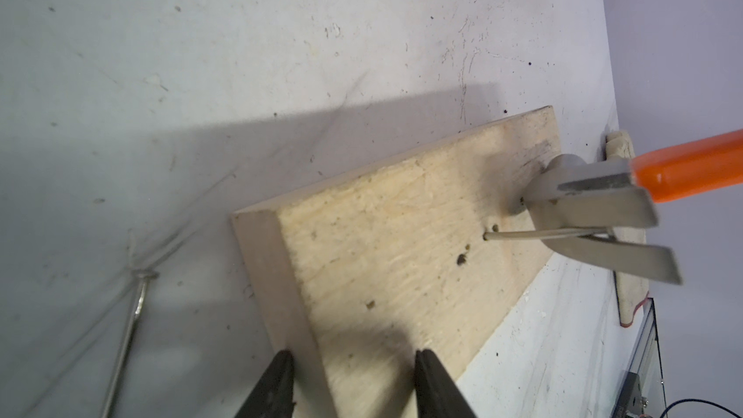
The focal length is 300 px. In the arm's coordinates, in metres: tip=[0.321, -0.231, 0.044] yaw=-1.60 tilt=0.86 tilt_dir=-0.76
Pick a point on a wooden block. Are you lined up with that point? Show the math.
Wooden block: pixel (380, 277)
Where the gripper would land if it went straight down: (357, 367)
Offset right in the image ≈ 0.001 m
Offset up in the image ≈ 0.027 m
Image right, in the arm's axes = (cos(yaw), sin(yaw)) = (cos(-1.60), sin(-1.60)) = (-0.029, -1.000)
Image up, in the arm's axes = (-sin(yaw), cos(yaw)) = (1.000, -0.029)
Move = offset right · image right + offset up · image up = 0.001 · (-0.029, -1.000) + 0.027 · (1.000, -0.029) = (0.027, -0.002) m
Goal = tip + move = (0.321, -0.231) + (0.027, -0.002) = (0.348, -0.233) m
Distance to move = √(0.027² + (-0.002)²) = 0.027 m
Lined up (within 0.02 m)? 0.027 ≥ 0.02, so no
